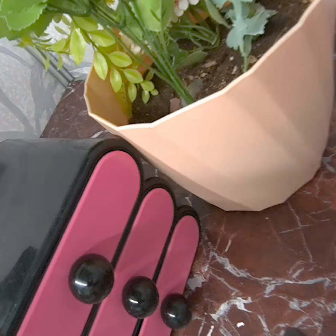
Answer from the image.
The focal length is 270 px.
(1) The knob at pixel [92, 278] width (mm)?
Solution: around 29mm
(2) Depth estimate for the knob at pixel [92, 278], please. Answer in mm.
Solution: around 179mm
